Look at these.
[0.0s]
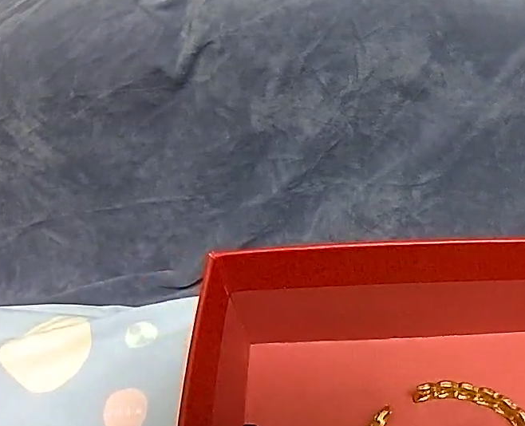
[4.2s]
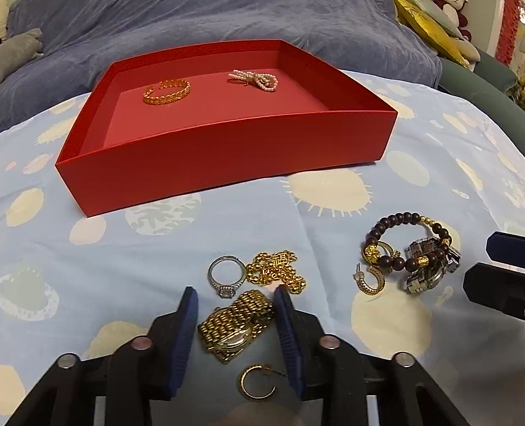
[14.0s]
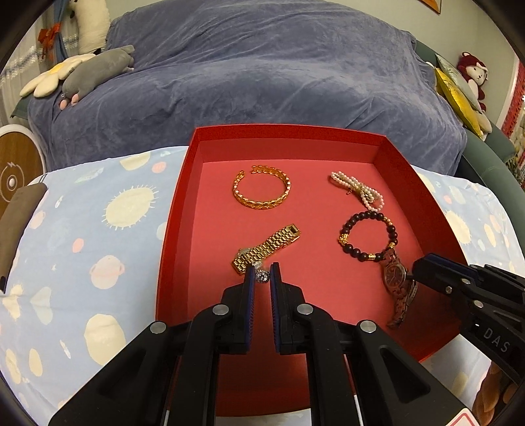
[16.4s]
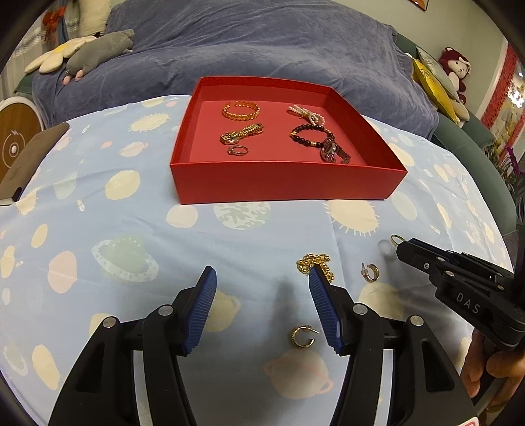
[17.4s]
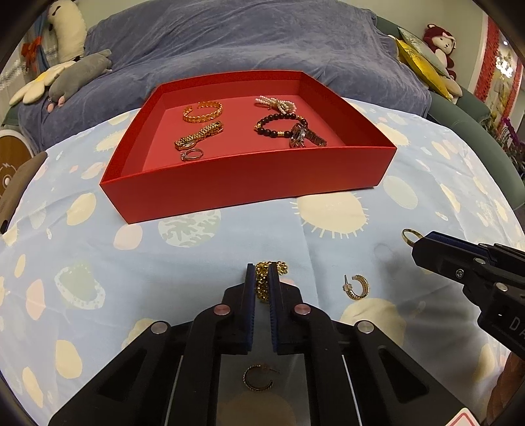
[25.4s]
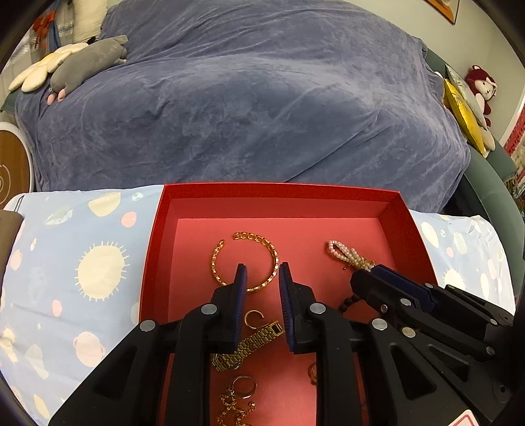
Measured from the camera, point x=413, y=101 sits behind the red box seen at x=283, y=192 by 0.454 m.
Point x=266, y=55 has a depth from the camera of 0.617 m.
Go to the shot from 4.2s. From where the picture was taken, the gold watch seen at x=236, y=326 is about 0.108 m away.
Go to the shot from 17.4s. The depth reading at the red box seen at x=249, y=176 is 0.138 m.
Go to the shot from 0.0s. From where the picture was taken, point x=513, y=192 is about 0.531 m away.
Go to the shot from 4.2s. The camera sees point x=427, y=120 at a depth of 0.298 m.
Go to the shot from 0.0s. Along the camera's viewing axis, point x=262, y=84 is 0.562 m out.
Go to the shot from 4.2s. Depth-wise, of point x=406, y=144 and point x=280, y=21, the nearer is point x=406, y=144.
